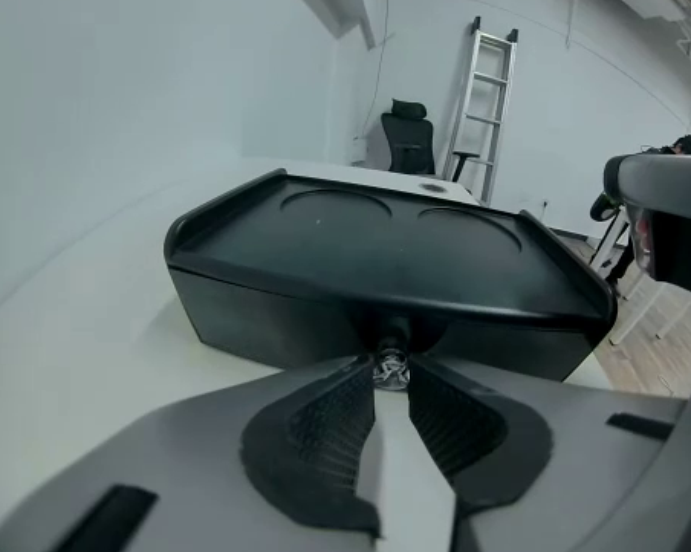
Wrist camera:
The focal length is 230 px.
Q: Between the point at x=257, y=201 and the small packet located at x=393, y=370, which is further from where the shot was taken? Answer in a sentence.
A: Of the small packet located at x=393, y=370 and the point at x=257, y=201, the one farther from the camera is the point at x=257, y=201.
Q: Checking: how far is the point at x=465, y=121 from my camera right now? No need to be exact. Answer in a sentence.
A: From the viewpoint of this photo, the point at x=465, y=121 is 1649 mm away.
Q: Compute the depth of the point at x=211, y=353 in camera coordinates. No need to be exact. Answer in a sentence.
A: The range from the camera to the point at x=211, y=353 is 144 mm.
Q: From the camera's point of view, how much farther is the point at x=577, y=219 than the point at x=482, y=55? No need to be exact. Answer in a sentence.
A: The front-to-back separation from the point at x=482, y=55 back to the point at x=577, y=219 is 678 mm.
Q: Give me the depth of the point at x=190, y=199. No need to be exact. Answer in a sentence.
A: The depth of the point at x=190, y=199 is 339 mm.
